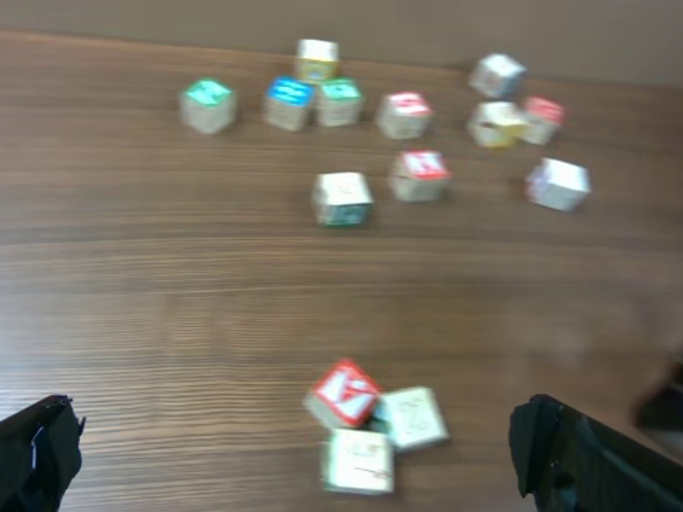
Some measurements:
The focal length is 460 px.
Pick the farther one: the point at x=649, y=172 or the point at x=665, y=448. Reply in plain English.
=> The farther one is the point at x=649, y=172.
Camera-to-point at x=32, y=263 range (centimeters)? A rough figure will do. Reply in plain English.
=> The depth is 30 centimetres.
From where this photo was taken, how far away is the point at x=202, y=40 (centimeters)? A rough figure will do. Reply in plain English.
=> Approximately 46 centimetres.
